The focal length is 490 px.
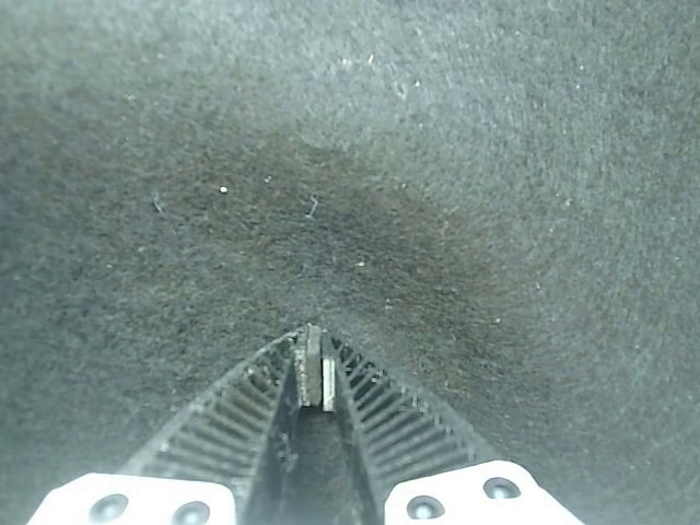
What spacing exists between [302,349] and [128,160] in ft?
0.22

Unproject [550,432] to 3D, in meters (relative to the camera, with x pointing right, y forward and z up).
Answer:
(0.053, 0.139, -0.048)

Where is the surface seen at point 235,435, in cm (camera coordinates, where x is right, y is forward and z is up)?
(-2.3, 9.0, -3.1)

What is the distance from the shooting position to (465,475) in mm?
79

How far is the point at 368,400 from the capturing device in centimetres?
10.0

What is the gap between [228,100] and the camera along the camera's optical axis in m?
0.13

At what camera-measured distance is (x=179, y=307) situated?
129 millimetres

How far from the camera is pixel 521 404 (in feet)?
0.45

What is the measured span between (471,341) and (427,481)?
0.210 ft

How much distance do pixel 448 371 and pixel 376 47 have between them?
90mm

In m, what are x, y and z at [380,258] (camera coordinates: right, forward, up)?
(0.005, 0.134, 0.001)

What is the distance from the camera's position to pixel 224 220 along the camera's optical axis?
131 mm

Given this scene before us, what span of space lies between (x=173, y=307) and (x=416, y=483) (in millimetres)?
81

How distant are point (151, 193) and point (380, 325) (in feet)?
0.23

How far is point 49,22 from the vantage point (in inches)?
4.63

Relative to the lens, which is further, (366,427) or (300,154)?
(300,154)

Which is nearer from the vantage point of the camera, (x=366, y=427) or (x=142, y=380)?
(x=366, y=427)

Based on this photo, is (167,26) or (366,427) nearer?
(366,427)

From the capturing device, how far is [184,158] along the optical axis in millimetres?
128

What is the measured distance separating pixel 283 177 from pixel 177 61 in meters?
0.04

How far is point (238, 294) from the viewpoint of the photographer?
131 millimetres
